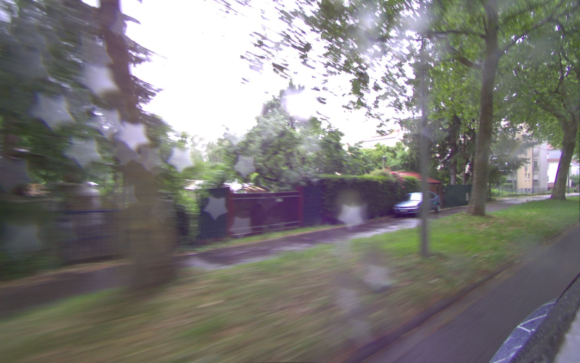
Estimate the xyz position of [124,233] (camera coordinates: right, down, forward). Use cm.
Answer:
(-492, 161, 914)

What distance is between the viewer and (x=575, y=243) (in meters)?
7.02

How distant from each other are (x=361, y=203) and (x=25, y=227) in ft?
46.9

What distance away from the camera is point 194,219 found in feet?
35.1

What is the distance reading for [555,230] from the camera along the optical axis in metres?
8.41

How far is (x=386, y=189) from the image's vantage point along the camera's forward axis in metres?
18.5

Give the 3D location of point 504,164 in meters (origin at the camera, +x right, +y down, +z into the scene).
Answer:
(21.46, -1.31, 29.43)

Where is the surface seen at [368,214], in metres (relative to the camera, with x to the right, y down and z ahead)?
(4.82, 2.09, 17.63)

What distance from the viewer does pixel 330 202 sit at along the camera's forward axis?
15209mm

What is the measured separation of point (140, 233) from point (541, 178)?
235ft

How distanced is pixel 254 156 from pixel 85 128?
326 inches

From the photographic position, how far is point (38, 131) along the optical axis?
17.5 ft

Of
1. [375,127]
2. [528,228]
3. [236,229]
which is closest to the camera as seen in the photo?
[528,228]

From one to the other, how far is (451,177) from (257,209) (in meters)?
25.3

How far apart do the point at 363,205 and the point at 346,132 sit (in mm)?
4306

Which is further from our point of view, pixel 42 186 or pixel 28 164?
pixel 28 164

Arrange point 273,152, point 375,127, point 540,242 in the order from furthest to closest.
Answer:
point 273,152 > point 375,127 > point 540,242

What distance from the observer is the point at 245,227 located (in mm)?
12305

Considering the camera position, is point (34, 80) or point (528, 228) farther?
point (528, 228)

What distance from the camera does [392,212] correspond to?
19.2 m

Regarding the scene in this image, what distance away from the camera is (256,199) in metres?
12.7

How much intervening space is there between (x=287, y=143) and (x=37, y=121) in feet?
38.7

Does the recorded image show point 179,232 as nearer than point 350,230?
Yes
